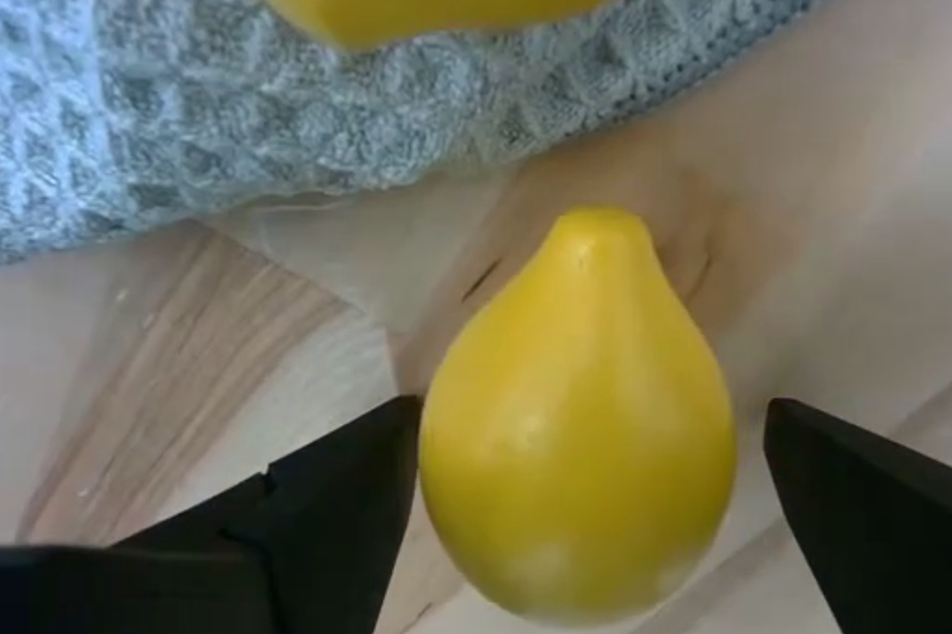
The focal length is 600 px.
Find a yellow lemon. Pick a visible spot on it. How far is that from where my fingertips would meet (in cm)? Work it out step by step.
Where the fingertips would meet: pixel (596, 423), depth ≈ 11.0 cm
Yellow lemon: pixel (579, 424), depth ≈ 8.2 cm
Forward = object depth - fingertip depth = 8.2 - 11.0 = -2.8 cm
Right of the fingertips ≈ -0.5 cm
Down from the fingertips ≈ -0.5 cm
Total distance = sqrt(forward^2 + right^2 + down^2) = sqrt((-2.8)^2 + (-0.5)^2 + (-0.5)^2) = 2.9 cm
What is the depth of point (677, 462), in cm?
8.5
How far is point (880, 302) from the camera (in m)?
0.12
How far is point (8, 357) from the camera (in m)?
0.12
